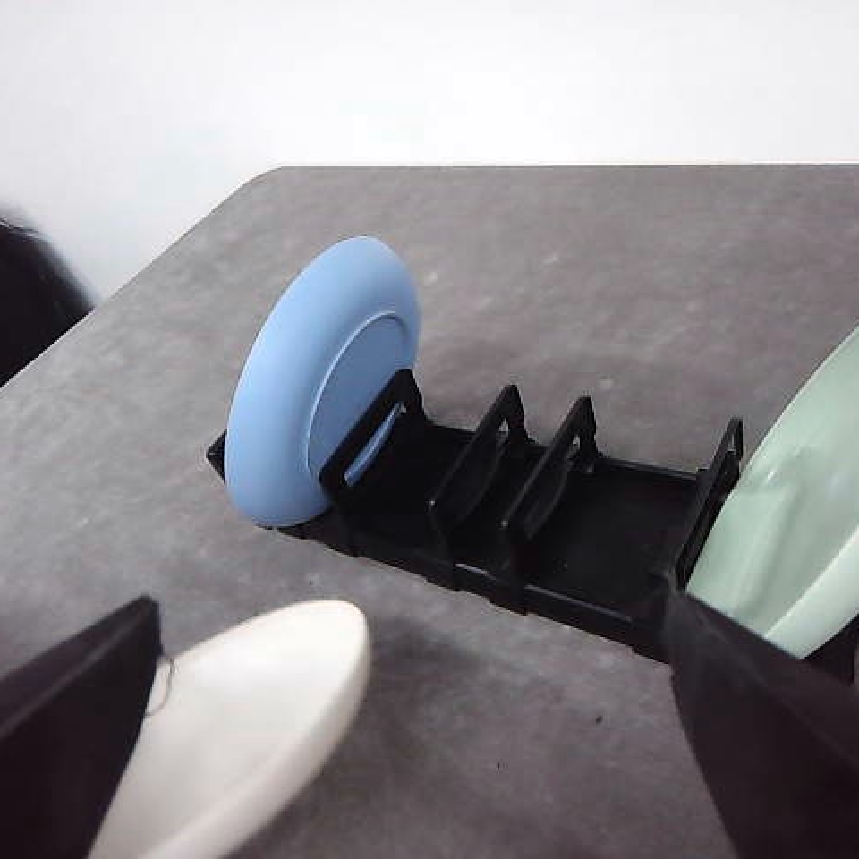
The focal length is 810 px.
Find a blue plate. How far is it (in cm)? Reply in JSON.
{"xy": [342, 330], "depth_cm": 46.4}
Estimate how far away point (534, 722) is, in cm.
42.6
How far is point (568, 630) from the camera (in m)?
0.457
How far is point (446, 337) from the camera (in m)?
0.698
